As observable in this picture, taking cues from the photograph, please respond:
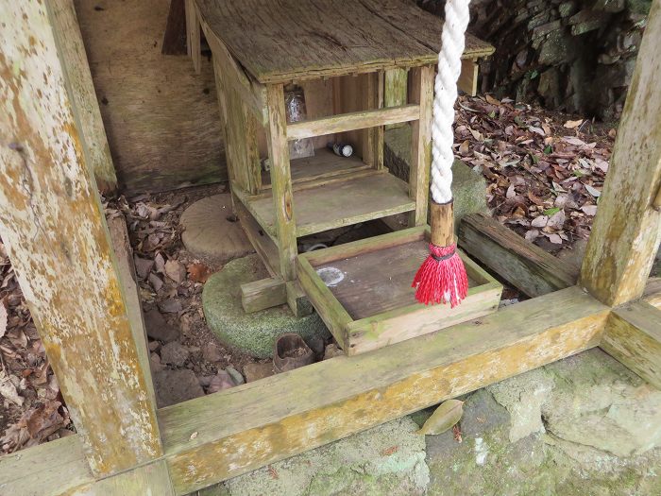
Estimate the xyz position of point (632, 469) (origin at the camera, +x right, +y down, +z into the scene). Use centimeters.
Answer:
(118, 86, 203)

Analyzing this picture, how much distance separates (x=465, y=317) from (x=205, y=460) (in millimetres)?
1012

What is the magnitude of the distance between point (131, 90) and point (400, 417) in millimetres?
2510

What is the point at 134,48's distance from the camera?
3.04 m

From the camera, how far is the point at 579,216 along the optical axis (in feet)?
10.9

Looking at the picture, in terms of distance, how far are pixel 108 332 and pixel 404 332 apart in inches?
39.0

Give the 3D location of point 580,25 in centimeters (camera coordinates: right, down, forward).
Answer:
(206, -183, 429)

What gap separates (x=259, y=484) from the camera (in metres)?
1.64

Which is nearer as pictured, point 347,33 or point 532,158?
point 347,33

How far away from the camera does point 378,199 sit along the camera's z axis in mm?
2418

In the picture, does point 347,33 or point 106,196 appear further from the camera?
point 106,196

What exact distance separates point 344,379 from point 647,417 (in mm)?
1220

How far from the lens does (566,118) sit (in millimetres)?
4621

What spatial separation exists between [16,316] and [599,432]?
2696 mm

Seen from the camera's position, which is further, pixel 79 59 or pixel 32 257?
pixel 79 59

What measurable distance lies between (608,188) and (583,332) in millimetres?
555

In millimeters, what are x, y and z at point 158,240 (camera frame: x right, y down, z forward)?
(-1021, -45, 3074)

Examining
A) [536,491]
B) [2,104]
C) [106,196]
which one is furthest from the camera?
[106,196]

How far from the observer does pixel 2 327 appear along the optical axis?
2.49 meters

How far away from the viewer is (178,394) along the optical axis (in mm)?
2162

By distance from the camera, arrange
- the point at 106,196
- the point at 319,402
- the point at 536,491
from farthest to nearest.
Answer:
1. the point at 106,196
2. the point at 536,491
3. the point at 319,402

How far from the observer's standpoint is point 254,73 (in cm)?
168

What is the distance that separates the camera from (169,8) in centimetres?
296
